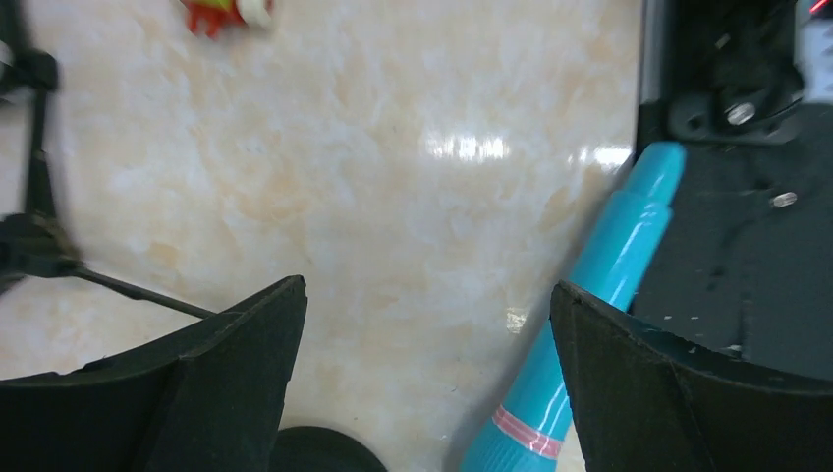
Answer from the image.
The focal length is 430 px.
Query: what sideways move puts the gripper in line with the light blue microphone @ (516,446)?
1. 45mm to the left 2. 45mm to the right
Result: 2.
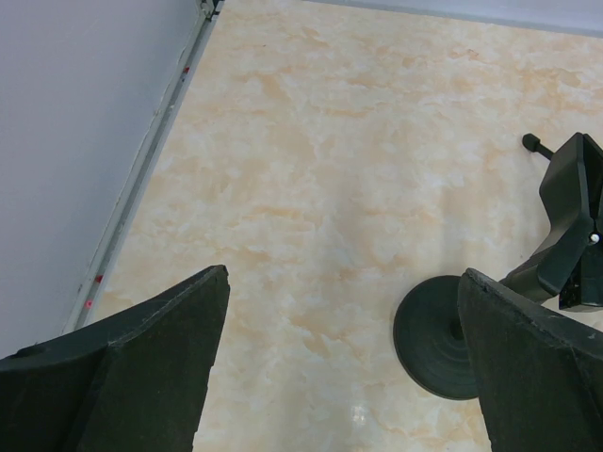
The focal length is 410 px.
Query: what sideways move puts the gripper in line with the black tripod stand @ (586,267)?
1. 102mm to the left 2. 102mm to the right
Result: 2.
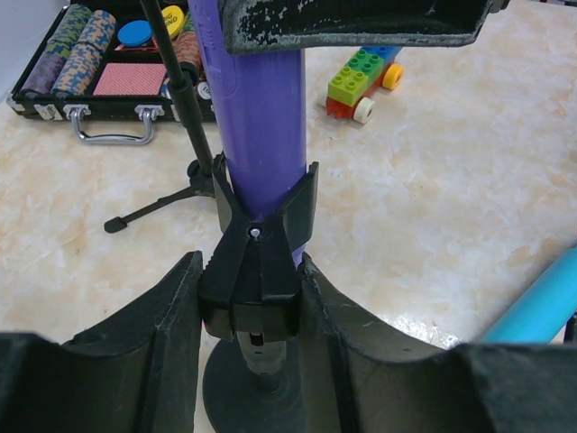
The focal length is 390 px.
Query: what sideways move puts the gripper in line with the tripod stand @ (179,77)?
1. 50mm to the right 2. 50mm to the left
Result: 2.
